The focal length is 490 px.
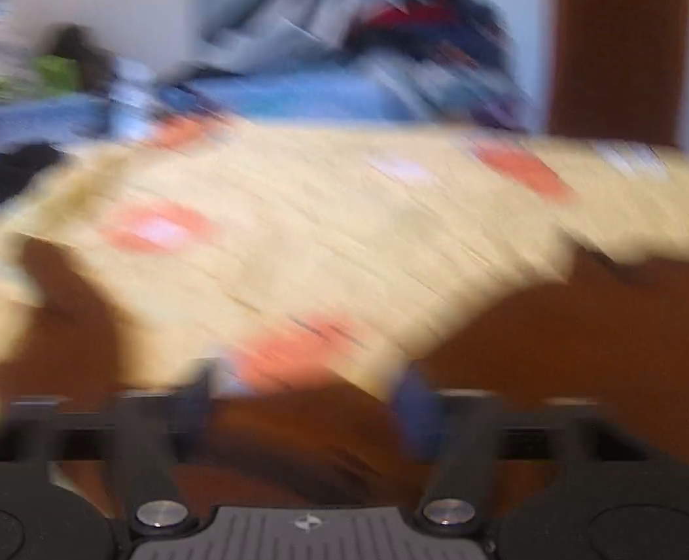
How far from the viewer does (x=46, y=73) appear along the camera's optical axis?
76.00 inches

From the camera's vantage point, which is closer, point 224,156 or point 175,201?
point 175,201

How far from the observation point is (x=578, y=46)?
203.6 cm

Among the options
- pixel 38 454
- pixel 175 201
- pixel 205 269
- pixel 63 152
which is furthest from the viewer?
pixel 63 152

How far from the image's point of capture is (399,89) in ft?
5.829

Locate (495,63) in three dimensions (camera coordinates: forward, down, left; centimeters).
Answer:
(185.5, -89.6, -65.2)

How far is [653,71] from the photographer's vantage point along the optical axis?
6.691 ft

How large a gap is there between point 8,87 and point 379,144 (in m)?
1.946

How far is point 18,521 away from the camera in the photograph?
5.0 cm

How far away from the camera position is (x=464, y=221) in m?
0.411

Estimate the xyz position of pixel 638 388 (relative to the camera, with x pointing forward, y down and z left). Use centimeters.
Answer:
(23.0, 6.1, -16.2)

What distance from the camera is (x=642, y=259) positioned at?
352mm

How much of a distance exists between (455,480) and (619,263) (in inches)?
13.39

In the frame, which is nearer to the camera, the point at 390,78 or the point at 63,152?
the point at 63,152

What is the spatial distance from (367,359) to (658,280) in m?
0.241

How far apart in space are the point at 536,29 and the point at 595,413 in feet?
8.085

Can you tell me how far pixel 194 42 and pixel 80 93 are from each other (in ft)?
2.119

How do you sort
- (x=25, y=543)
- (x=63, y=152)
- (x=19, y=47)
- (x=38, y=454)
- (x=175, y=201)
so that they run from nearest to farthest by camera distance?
1. (x=25, y=543)
2. (x=38, y=454)
3. (x=175, y=201)
4. (x=63, y=152)
5. (x=19, y=47)

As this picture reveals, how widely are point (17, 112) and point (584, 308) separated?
124.1 cm

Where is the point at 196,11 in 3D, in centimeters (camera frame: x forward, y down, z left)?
(214.8, -136.7, 73.6)

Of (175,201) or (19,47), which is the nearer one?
(175,201)

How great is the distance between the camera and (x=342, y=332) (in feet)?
0.953

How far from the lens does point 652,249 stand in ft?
1.204
